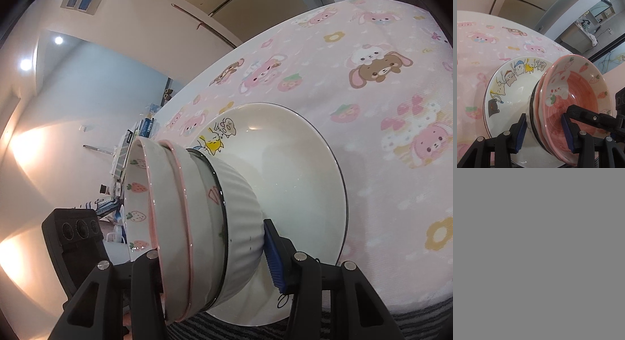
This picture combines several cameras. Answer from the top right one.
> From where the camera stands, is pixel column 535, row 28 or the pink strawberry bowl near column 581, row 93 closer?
pink strawberry bowl near column 581, row 93
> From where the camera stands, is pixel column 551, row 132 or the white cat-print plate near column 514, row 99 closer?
pixel column 551, row 132
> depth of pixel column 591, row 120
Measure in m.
0.097
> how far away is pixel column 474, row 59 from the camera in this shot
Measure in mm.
154
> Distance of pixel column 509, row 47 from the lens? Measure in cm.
22.9
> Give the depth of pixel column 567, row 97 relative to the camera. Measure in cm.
14.2
